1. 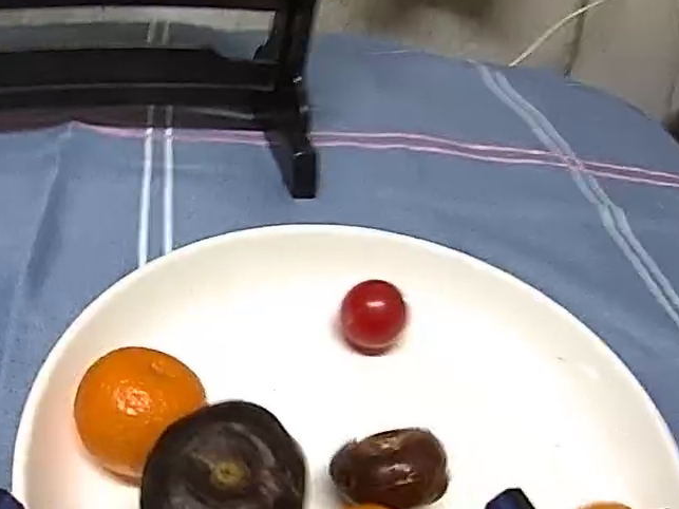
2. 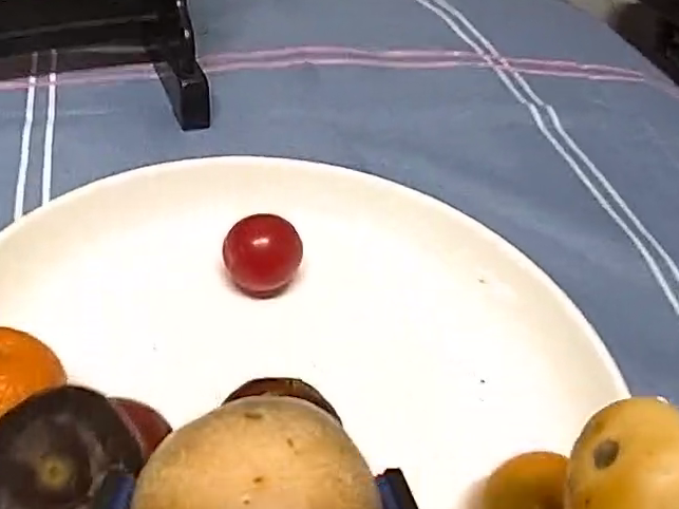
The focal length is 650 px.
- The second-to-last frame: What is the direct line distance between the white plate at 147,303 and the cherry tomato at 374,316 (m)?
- 0.095 m
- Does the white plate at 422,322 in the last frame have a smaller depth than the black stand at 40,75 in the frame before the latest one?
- yes
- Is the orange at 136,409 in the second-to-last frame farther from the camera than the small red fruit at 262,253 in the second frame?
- no
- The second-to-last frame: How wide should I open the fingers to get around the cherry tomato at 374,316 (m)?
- 0.030 m
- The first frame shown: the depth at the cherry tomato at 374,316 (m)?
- 0.273 m
